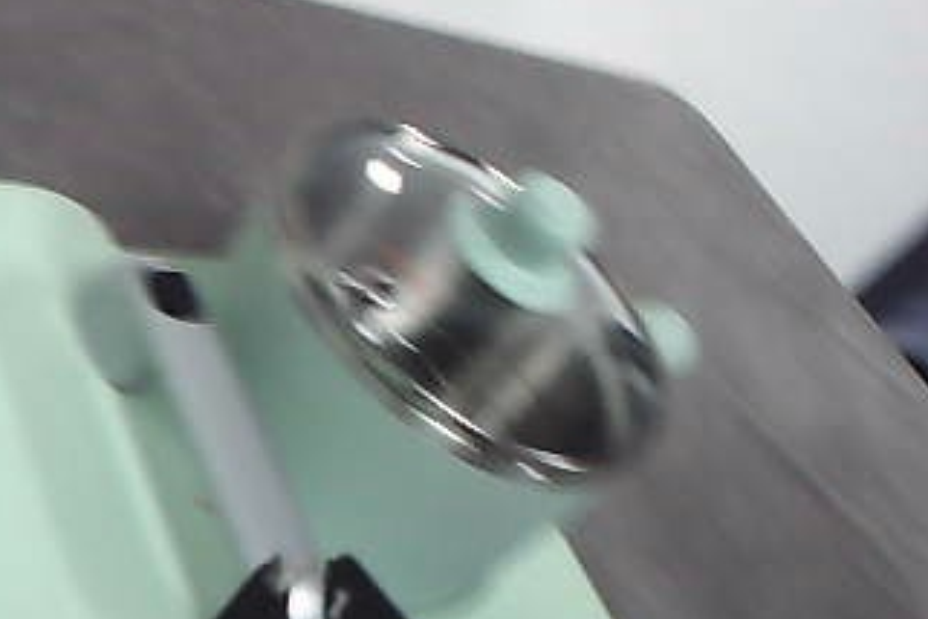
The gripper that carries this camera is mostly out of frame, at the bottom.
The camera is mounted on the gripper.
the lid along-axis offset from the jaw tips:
29.8 centimetres
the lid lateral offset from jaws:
4.5 centimetres to the right
